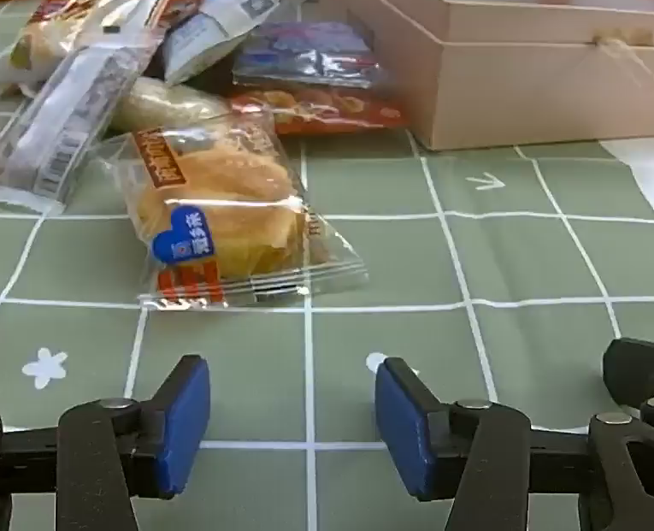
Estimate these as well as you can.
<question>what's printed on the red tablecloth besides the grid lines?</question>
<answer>the tablecloth is actually green, and it has little white shapes like a flower and an arrow on it.</answer>
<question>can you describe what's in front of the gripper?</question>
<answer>there's a green tablecloth with a white grid, and a bread-like snack in a clear wrapper sits on it. behind that is a pile of other packaged snacks, with a pinkish box at the upper right. two black gripper fingers with blue pads reach in from the bottom.</answer>
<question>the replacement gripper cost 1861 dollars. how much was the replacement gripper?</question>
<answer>1861 dollars</answer>
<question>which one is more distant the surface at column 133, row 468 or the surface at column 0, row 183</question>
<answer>The surface at column 0, row 183</answer>
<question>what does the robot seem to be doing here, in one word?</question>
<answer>grasping</answer>
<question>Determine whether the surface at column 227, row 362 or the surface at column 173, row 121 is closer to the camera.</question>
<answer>The surface at column 227, row 362</answer>
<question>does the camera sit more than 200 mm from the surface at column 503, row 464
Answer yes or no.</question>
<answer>No</answer>
